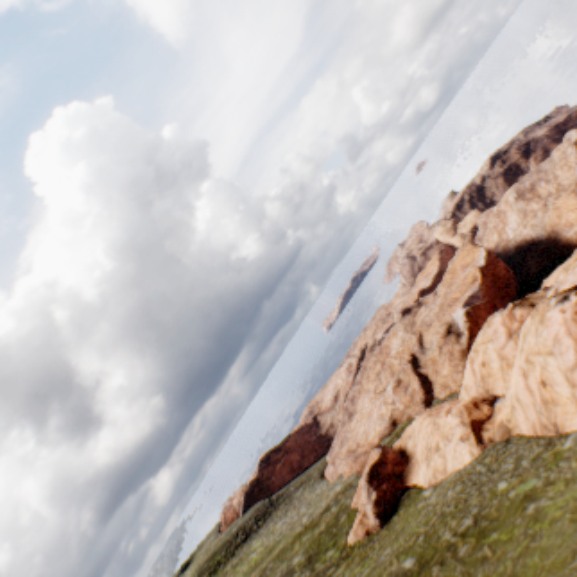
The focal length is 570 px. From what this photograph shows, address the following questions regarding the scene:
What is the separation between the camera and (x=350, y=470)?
7185 cm

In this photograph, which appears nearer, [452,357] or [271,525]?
[452,357]

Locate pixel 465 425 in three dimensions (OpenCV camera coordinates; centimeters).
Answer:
(1352, 1016, 4685)

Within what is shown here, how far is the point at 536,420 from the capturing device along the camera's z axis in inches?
1515

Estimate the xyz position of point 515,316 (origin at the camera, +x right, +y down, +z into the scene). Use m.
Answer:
(19.27, 1.97, 50.83)

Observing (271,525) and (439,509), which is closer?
(439,509)

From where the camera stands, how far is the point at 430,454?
5052 centimetres

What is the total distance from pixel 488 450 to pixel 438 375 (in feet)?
95.0

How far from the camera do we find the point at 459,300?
2923 inches

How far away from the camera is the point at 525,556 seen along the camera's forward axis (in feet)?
90.7

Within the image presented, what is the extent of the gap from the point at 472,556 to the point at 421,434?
23.7 m

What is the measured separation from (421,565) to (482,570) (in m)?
5.71

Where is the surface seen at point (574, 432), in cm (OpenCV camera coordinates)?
(1631, 793, 3521)

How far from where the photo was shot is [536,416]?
126ft

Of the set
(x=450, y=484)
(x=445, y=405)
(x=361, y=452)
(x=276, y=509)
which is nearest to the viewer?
(x=450, y=484)

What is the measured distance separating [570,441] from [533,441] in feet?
13.2

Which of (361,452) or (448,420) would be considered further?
(361,452)

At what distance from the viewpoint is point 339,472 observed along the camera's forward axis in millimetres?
76567

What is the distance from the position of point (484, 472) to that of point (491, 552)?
9.81m

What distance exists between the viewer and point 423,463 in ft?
167

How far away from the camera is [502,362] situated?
50579 mm

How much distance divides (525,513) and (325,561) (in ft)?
80.8

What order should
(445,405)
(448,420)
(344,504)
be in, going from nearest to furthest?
(448,420) < (445,405) < (344,504)
